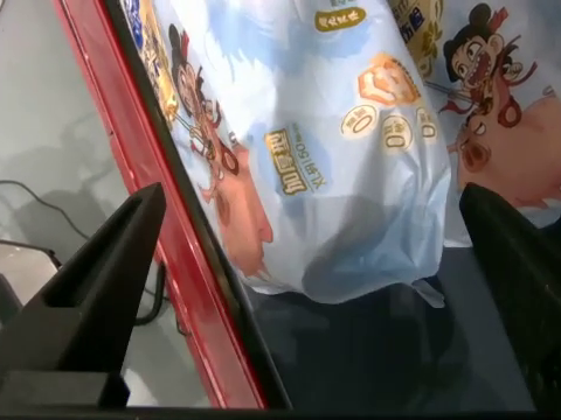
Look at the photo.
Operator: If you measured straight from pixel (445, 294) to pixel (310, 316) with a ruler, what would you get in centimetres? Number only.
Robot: 7.7
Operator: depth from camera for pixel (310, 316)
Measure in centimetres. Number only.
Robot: 18.6
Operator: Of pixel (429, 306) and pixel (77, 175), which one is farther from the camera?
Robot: pixel (77, 175)
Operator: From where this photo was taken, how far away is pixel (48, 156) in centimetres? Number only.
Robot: 110.5
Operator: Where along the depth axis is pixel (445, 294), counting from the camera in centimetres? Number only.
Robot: 20.4
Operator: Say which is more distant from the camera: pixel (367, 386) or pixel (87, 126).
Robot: pixel (87, 126)
